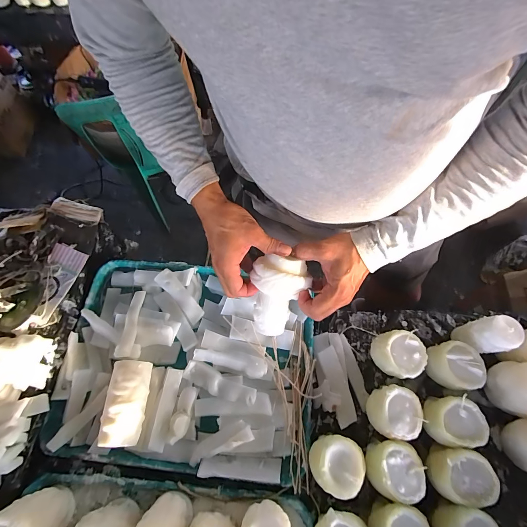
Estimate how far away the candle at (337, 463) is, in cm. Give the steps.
Endpoints: (338, 434), (338, 499)
True size ~ 9.5 cm
Size in the image = 499 - 434 = 65 px
Focal length ~ 280 px
Depth = focal length * true size / size in the image = 280 * 9.5 / 65 = 40.9 cm
